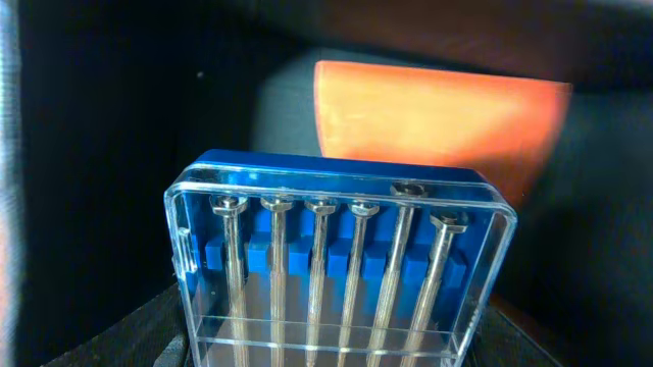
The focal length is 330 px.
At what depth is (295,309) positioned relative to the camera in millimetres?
77

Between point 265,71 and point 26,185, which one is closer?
point 26,185

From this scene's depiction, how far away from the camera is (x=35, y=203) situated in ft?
0.296

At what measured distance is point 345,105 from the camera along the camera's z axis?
0.139 metres

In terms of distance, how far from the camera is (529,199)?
148 millimetres

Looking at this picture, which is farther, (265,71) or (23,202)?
(265,71)

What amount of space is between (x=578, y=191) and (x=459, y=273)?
101mm

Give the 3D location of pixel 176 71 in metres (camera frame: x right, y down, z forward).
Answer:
(-0.060, -0.045, 0.134)

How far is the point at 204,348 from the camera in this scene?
7.9cm

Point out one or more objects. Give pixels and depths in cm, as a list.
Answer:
- orange scraper blade (439, 116): 14.0 cm
- blue drill-bit packet (337, 266): 6.9 cm

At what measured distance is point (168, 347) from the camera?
7.4cm

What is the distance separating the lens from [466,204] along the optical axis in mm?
63

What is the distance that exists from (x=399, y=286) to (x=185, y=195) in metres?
0.049

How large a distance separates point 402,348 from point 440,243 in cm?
3.1

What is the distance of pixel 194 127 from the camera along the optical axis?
142mm

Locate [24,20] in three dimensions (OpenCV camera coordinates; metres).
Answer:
(-0.075, -0.041, 0.083)

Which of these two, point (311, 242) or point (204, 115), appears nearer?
point (311, 242)
